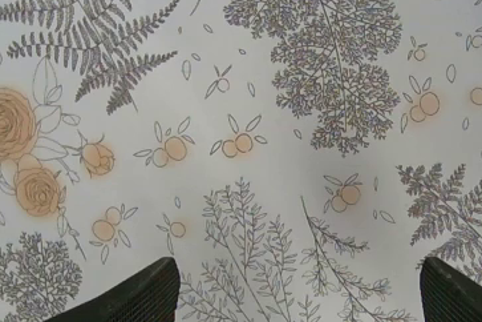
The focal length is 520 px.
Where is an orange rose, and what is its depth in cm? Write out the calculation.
Location: (0, 119)
Endpoints: (1, 88), (1, 160)
Size in pixels = 160 - 88 = 72 px
Real size ≈ 3.9 cm
Depth = focal length * real size / size in pixels = 520 * 3.9 / 72 = 28.2 cm
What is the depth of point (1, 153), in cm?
28.5
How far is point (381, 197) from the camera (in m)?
0.267
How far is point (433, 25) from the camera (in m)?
0.255
